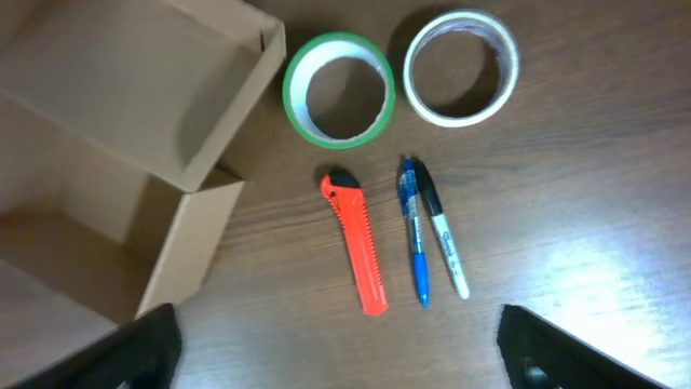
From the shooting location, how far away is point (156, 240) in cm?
38.2

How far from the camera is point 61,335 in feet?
1.389

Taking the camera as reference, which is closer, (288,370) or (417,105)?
(417,105)

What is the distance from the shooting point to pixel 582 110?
0.298 m

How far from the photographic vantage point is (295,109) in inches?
11.38

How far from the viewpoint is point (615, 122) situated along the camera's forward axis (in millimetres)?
295

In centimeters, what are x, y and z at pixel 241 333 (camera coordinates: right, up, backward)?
(-11.1, -15.4, -38.3)

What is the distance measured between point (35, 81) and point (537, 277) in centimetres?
45.6

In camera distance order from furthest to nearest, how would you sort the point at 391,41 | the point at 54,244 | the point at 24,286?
the point at 24,286 > the point at 54,244 > the point at 391,41

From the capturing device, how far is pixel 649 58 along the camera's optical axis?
285 mm

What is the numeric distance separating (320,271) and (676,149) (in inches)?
13.05

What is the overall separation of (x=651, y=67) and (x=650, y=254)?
0.526 feet

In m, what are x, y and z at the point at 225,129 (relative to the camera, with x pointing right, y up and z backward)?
(-0.091, 0.050, -0.271)

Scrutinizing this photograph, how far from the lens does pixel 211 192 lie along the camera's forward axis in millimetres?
293

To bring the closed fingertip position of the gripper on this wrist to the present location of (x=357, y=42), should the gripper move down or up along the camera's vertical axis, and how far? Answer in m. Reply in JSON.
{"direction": "up", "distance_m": 0.150}

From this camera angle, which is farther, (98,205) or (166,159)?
(98,205)

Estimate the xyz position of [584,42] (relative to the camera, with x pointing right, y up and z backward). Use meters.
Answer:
(0.202, 0.126, -0.290)

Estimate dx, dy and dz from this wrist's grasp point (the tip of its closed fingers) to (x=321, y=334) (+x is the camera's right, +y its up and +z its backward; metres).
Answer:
(-0.022, -0.114, -0.274)

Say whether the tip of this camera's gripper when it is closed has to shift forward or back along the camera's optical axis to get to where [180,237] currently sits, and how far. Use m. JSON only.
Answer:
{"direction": "forward", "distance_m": 0.185}

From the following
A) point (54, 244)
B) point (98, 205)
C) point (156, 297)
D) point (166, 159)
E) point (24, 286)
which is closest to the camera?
point (166, 159)

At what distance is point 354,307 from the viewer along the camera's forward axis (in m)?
0.358

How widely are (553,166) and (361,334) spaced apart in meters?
0.244

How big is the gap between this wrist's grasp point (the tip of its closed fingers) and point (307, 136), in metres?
0.210

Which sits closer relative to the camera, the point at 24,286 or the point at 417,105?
the point at 417,105

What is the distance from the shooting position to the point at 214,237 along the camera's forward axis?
0.350 meters

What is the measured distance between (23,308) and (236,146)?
35.0 cm

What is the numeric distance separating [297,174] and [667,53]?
32.9 cm
